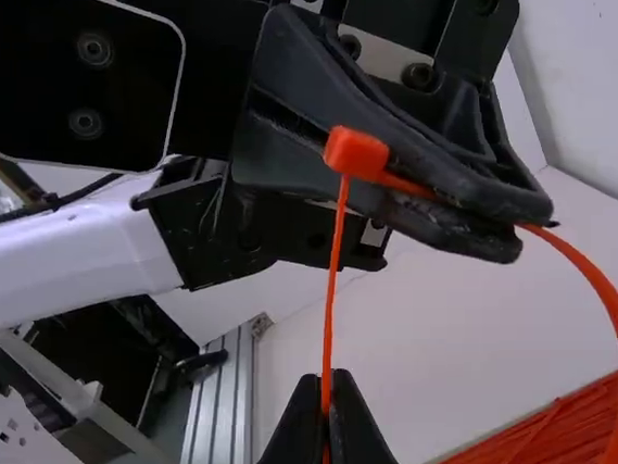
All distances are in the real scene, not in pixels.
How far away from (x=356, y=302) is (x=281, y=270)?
0.513 ft

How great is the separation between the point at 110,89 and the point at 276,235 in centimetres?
6.1

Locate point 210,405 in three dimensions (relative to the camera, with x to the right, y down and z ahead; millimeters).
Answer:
(-168, 295, 722)

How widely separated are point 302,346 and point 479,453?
1.233ft

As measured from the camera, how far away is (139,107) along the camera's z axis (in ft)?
0.365

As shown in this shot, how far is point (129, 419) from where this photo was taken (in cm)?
199.0

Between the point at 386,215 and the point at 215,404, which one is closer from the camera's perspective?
the point at 386,215

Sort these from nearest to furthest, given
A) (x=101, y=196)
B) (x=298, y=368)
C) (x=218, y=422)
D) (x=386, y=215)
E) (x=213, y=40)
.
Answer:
(x=386, y=215) → (x=213, y=40) → (x=101, y=196) → (x=218, y=422) → (x=298, y=368)

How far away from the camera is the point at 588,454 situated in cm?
39.7

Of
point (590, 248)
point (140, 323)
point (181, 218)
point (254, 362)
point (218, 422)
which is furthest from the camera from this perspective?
point (140, 323)

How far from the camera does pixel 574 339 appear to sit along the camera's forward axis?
50.1cm

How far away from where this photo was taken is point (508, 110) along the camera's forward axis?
29.08 inches

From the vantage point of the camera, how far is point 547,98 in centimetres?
71.5

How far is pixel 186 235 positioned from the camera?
0.212 meters

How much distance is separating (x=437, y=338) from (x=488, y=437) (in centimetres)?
16.8

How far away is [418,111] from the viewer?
0.110m

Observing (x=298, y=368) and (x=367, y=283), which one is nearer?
(x=298, y=368)

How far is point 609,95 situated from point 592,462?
46.5cm

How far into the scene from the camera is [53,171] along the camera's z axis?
0.691 m

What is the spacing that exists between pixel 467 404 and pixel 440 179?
53.3 cm

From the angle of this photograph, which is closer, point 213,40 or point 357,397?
point 357,397

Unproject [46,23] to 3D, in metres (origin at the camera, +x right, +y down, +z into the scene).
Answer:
(-0.058, -0.046, 0.096)

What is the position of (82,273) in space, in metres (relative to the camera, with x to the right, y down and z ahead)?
(-0.117, 0.021, 0.222)
